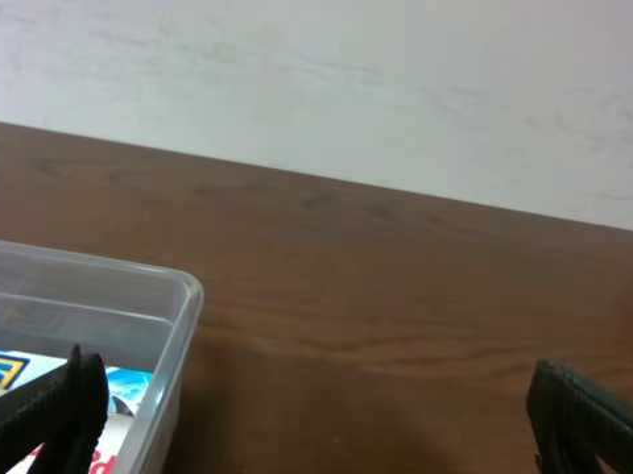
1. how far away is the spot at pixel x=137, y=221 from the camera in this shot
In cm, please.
44.4 cm
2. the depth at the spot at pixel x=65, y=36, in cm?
53.0 cm
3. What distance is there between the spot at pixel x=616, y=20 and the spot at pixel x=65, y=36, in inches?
26.3 in
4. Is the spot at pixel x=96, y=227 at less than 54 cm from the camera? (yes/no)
yes
